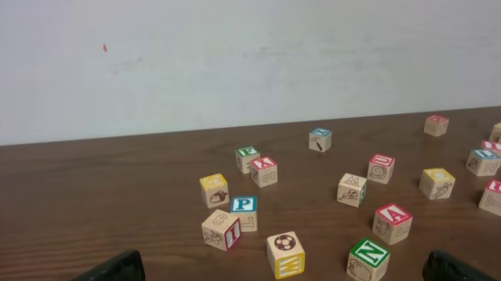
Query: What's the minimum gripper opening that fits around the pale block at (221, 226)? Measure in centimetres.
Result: approx. 4.6 centimetres
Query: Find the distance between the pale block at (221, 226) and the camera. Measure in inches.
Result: approx. 12.4 inches
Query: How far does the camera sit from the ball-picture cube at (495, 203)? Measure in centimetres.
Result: approx. 36.2 centimetres
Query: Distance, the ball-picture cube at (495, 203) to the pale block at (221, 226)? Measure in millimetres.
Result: approx. 334 millimetres
